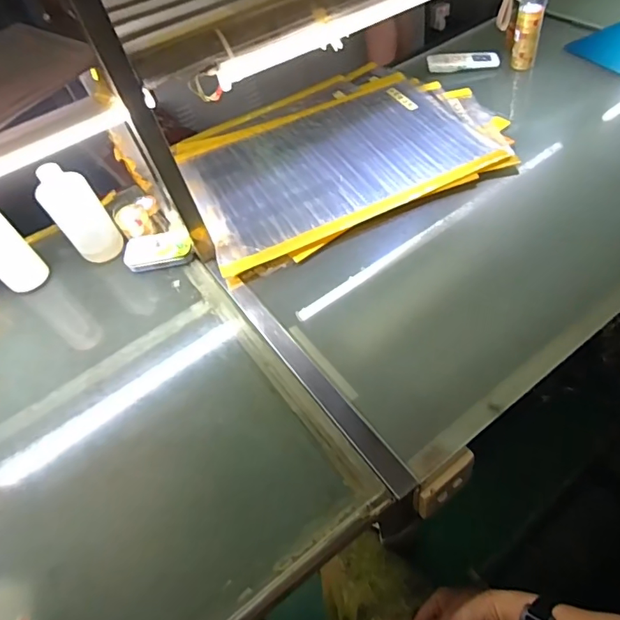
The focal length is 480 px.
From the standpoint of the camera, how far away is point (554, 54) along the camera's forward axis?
43.20 inches

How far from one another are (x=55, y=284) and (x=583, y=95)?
1.289 meters

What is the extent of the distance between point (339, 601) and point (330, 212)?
1.926 ft

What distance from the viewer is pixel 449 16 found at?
2.157 meters

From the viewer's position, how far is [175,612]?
511mm

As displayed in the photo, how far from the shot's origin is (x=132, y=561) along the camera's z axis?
55.4cm

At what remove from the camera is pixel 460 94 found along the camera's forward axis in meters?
0.992

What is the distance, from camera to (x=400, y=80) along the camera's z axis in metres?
1.065

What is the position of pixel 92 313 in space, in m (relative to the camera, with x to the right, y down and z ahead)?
(-0.380, 0.007, 0.882)

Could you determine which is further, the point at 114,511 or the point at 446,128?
the point at 446,128

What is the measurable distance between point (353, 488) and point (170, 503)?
0.221 metres

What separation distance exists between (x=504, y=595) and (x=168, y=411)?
0.465 meters

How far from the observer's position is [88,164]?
1.416 meters

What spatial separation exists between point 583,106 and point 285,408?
1.152m

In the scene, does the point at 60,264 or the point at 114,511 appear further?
the point at 60,264

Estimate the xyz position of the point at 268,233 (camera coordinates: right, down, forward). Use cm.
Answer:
(-6.7, -12.9, 81.4)

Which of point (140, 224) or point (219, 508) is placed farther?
point (140, 224)

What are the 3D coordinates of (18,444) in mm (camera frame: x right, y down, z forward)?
(-370, 173, 648)

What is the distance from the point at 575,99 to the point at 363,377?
1.033 metres

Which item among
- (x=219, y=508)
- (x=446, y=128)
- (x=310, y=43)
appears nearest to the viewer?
(x=219, y=508)

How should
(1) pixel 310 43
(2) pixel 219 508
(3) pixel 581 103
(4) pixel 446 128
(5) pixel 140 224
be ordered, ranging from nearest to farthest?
(2) pixel 219 508
(1) pixel 310 43
(5) pixel 140 224
(4) pixel 446 128
(3) pixel 581 103

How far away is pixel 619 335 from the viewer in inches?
24.64

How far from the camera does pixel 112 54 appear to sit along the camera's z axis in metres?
0.577
